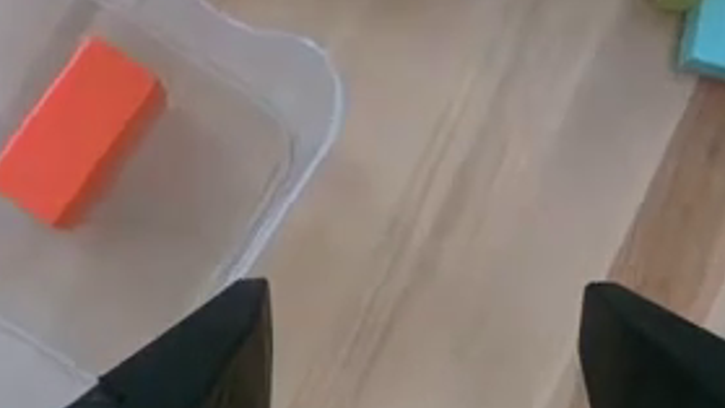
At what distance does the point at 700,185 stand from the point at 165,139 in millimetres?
214

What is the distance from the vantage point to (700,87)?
1.130 ft

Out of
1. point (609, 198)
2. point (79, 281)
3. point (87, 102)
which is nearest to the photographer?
point (87, 102)

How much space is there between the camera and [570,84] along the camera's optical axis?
1.110 feet

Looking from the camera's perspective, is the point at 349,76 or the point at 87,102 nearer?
the point at 87,102

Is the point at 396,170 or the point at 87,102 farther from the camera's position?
the point at 396,170

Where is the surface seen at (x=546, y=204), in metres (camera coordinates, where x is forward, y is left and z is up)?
(0.332, -0.073, 0.000)

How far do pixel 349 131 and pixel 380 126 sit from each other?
0.041 ft

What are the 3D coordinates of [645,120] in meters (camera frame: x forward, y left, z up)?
(0.340, -0.115, 0.034)

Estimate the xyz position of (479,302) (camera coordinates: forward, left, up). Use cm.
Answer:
(32.5, -4.5, -3.8)

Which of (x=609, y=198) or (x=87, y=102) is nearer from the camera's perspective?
(x=87, y=102)

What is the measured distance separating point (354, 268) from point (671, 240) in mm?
128

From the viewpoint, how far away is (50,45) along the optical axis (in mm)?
317

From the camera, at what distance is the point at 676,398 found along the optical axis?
79mm

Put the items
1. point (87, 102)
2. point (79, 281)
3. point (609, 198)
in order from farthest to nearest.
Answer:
1. point (609, 198)
2. point (79, 281)
3. point (87, 102)

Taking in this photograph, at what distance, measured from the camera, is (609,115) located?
13.34 inches

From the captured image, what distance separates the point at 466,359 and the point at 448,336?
1.1 cm

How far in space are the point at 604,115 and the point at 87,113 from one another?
0.651 ft

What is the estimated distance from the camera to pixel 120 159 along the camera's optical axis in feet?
0.983

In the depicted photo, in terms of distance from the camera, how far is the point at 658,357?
0.271 ft

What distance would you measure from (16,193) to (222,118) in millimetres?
80

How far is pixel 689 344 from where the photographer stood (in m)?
0.086

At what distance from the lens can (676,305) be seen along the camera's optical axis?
0.334m
